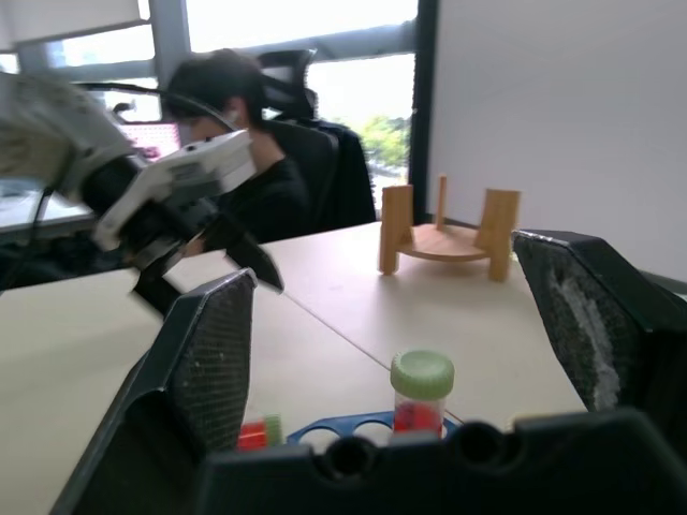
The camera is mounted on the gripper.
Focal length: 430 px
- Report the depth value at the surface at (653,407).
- Roughly 6.1 cm from the viewpoint.
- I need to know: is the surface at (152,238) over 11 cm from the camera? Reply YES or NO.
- YES
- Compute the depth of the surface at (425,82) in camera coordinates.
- 95.5 cm, roughly.
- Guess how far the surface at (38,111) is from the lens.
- Roughly 25.9 cm.
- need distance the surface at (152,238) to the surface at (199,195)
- Close to 4.3 cm.
